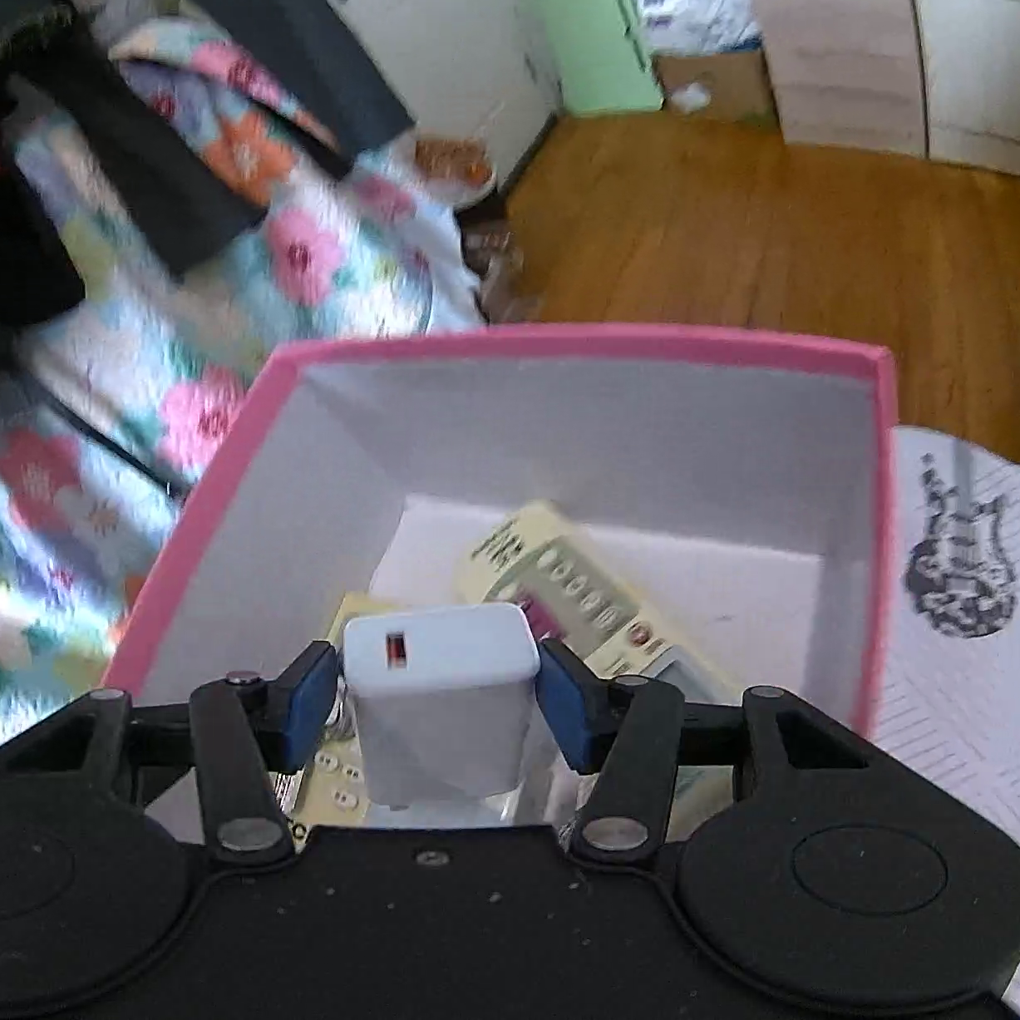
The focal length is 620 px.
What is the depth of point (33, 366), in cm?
65.8
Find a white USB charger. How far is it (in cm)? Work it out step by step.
Location: (444, 701)
Edge pixels: (354, 718), (534, 693)
Span in the image = sqrt((534 - 354)^2 + (718 - 693)^2) = 182 px
Real span: about 3.7 cm
Distance = focal length * real span / span in the image = 620 * 3.7 / 182 = 12.6 cm
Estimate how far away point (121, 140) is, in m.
0.679
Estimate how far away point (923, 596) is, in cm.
16.5
